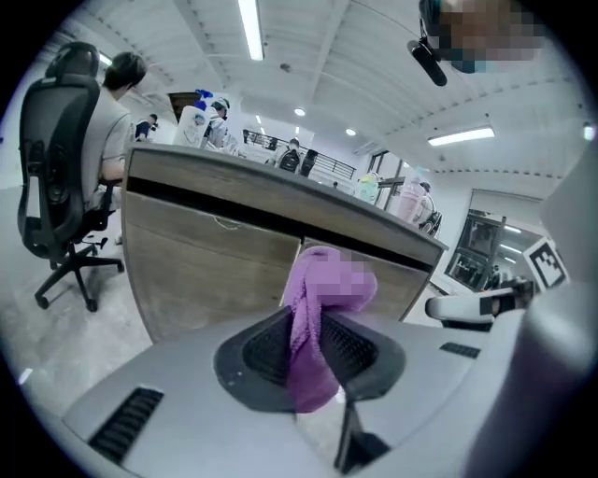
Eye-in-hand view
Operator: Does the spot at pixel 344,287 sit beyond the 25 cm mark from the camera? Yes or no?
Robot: No
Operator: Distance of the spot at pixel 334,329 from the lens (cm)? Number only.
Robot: 8.4
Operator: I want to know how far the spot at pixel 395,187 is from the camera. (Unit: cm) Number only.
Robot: 443.9
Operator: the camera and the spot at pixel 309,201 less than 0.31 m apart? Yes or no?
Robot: Yes
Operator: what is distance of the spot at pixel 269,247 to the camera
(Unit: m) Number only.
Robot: 0.230
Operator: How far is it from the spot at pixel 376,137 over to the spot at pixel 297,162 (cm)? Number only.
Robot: 210.4
